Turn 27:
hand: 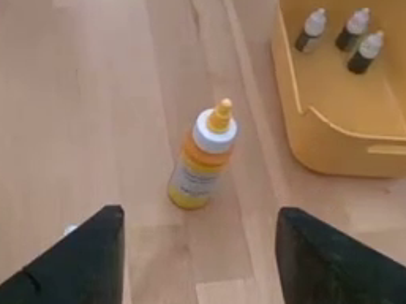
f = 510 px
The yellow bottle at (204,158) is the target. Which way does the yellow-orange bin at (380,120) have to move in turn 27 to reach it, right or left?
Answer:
Left
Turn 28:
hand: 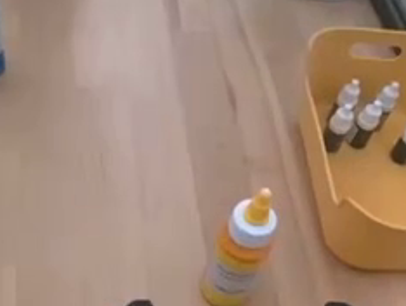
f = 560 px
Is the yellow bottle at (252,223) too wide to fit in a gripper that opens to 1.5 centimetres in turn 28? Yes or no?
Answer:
Yes
